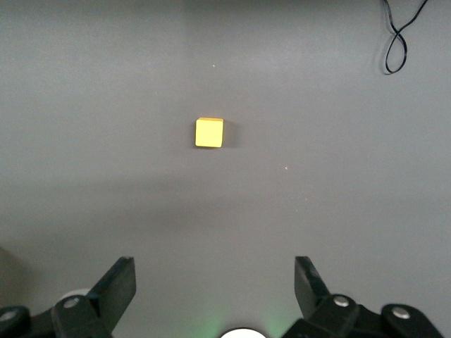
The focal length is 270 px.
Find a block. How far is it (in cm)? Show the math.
Position in the image: (208, 127)
Opposite edges: (208, 146), (210, 117)
Size in the image = √((210 - 208)² + (146 - 117)²) = 29 px
Real size ≈ 5.5 cm
Distance = focal length · real size / size in the image = 270 · 5.5 / 29 = 51.2 cm
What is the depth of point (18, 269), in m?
0.660
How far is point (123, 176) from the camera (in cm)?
59.7
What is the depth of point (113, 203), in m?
0.614
